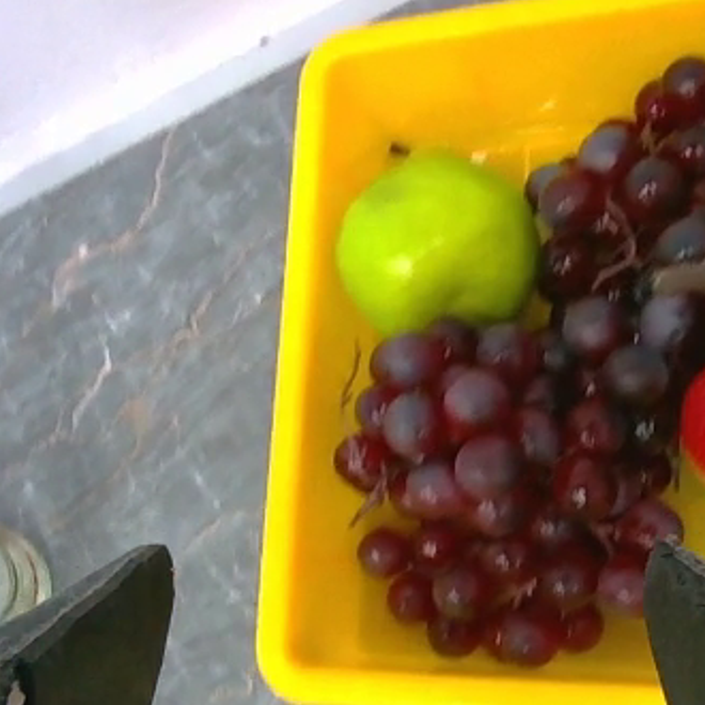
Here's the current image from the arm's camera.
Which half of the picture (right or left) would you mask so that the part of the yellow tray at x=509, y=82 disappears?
right
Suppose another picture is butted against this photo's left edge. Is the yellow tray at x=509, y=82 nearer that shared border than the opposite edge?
no
